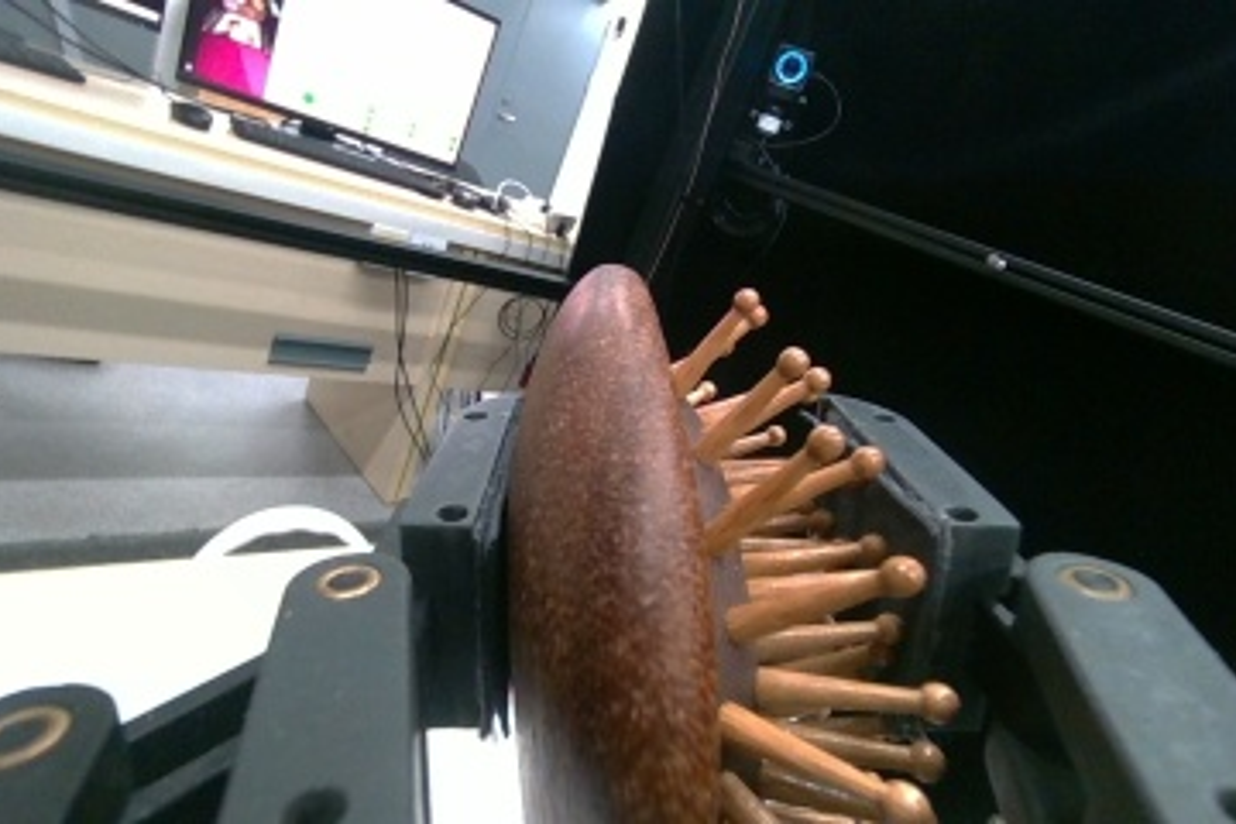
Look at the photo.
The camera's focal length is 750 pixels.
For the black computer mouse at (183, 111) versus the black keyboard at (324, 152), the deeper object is the black keyboard.
